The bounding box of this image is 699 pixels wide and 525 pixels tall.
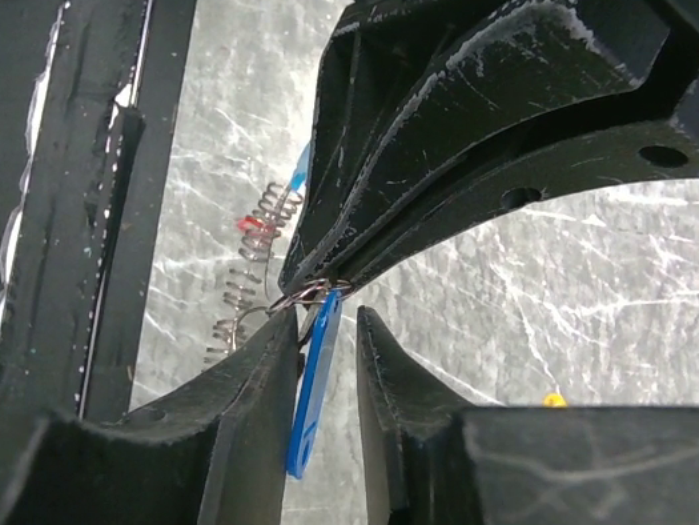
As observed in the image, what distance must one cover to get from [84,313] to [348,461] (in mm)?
245

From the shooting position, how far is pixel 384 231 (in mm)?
138

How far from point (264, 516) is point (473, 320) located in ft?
1.345

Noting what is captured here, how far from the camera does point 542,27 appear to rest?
0.245 ft

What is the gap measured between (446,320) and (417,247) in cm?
35.3

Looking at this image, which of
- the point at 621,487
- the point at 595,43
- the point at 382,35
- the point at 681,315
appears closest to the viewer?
the point at 621,487

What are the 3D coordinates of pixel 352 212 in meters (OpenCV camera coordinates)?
(0.001, -0.013, 0.134)

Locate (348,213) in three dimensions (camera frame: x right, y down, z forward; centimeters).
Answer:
(0.0, -1.3, 13.5)

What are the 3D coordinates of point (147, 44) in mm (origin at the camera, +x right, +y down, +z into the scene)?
(-173, -186, 439)

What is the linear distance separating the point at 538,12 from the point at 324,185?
0.093m

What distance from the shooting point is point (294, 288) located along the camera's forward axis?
0.526ft

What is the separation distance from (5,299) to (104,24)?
9.27 inches

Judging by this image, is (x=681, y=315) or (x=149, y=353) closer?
(x=149, y=353)

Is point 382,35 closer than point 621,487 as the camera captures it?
No

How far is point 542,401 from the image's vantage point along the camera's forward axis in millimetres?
500

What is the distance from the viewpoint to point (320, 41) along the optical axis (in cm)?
47.8

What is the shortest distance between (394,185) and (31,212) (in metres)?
0.375

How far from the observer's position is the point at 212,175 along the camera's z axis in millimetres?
440

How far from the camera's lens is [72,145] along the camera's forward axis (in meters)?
0.411

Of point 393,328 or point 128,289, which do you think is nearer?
point 128,289

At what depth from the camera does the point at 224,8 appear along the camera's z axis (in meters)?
0.458

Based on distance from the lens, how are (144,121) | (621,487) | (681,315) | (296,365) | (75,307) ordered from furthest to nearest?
(681,315) → (144,121) → (75,307) → (296,365) → (621,487)

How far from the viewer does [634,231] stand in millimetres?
551
